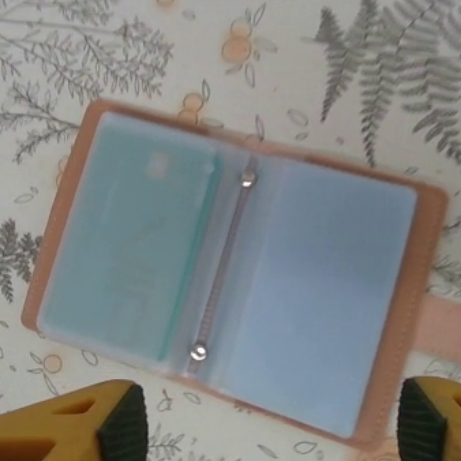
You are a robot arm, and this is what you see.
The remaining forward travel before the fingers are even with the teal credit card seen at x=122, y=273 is 11.6cm.
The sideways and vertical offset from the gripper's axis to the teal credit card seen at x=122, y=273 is 6.1cm left and 4.8cm down.
